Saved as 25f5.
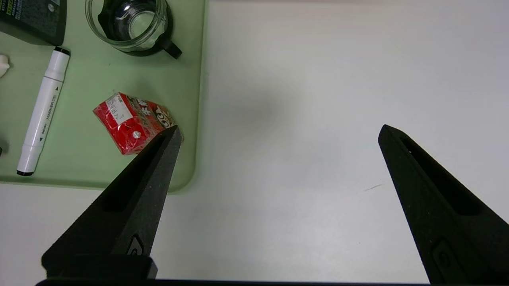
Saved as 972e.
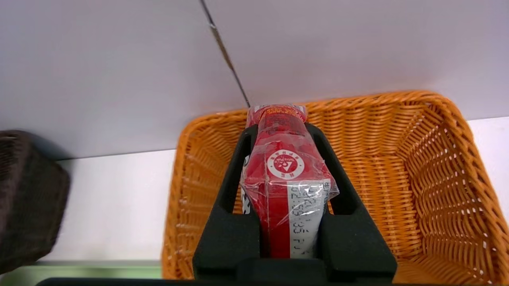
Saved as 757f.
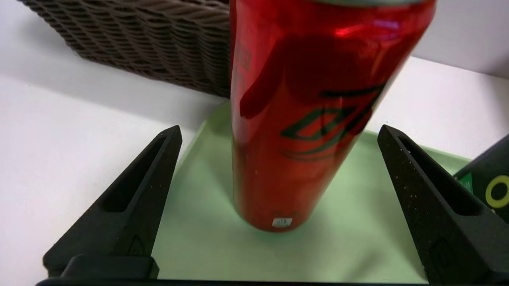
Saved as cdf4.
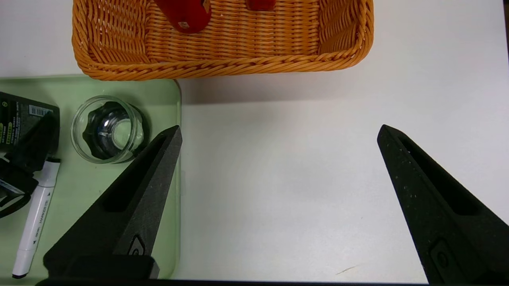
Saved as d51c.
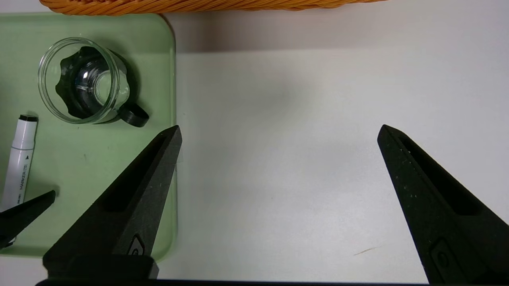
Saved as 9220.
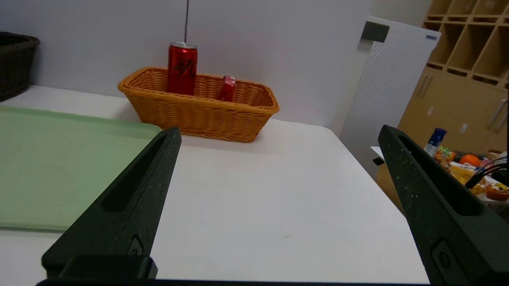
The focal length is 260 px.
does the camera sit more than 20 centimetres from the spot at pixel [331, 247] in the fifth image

Yes.

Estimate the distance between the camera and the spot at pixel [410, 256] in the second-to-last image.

The distance between the lens and the spot at pixel [410, 256] in the second-to-last image is 26.1 centimetres.

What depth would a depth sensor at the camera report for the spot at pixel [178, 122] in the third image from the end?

Seen from the camera, the spot at pixel [178, 122] in the third image from the end lies at a depth of 33.5 centimetres.

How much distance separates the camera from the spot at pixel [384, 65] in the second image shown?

In camera coordinates, the spot at pixel [384, 65] in the second image shown has a depth of 23.6 centimetres.

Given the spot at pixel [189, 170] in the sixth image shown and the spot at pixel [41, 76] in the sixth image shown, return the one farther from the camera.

In terms of distance to the camera, between the spot at pixel [189, 170] in the sixth image shown and the spot at pixel [41, 76] in the sixth image shown the larger belongs to the spot at pixel [41, 76] in the sixth image shown.

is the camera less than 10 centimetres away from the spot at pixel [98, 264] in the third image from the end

Yes.

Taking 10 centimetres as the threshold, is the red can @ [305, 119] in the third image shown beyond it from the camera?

No.

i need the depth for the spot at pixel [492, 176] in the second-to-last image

In camera coordinates, the spot at pixel [492, 176] in the second-to-last image has a depth of 25.5 centimetres.

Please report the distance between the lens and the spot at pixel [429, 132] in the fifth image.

From where the picture was taken, the spot at pixel [429, 132] in the fifth image is about 26.0 centimetres away.

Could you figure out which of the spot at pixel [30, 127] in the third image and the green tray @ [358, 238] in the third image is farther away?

For the spot at pixel [30, 127] in the third image versus the green tray @ [358, 238] in the third image, the deeper object is the spot at pixel [30, 127] in the third image.

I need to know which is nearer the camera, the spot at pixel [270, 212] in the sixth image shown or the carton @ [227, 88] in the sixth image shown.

Out of the spot at pixel [270, 212] in the sixth image shown and the carton @ [227, 88] in the sixth image shown, closest to the camera is the spot at pixel [270, 212] in the sixth image shown.

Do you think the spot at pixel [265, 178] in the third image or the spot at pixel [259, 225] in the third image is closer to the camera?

Of the spot at pixel [259, 225] in the third image and the spot at pixel [265, 178] in the third image, the one nearer the lens is the spot at pixel [265, 178] in the third image.

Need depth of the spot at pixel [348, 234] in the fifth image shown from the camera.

In camera coordinates, the spot at pixel [348, 234] in the fifth image shown has a depth of 26.6 centimetres.

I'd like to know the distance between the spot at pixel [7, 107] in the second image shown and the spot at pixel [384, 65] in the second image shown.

From the spot at pixel [7, 107] in the second image shown to the spot at pixel [384, 65] in the second image shown it is 41.2 centimetres.

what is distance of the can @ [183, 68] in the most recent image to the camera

The can @ [183, 68] in the most recent image appears at a camera distance of 48.9 centimetres.

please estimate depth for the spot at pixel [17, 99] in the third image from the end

The spot at pixel [17, 99] in the third image from the end has a depth from the camera of 29.0 centimetres.

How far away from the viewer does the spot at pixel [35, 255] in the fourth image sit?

The camera sees the spot at pixel [35, 255] in the fourth image at a depth of 32.6 centimetres.

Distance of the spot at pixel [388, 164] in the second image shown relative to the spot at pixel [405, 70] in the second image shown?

From the spot at pixel [405, 70] in the second image shown to the spot at pixel [388, 164] in the second image shown it is 12.0 centimetres.

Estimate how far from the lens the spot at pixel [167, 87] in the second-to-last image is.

The camera is separated from the spot at pixel [167, 87] in the second-to-last image by 28.0 centimetres.

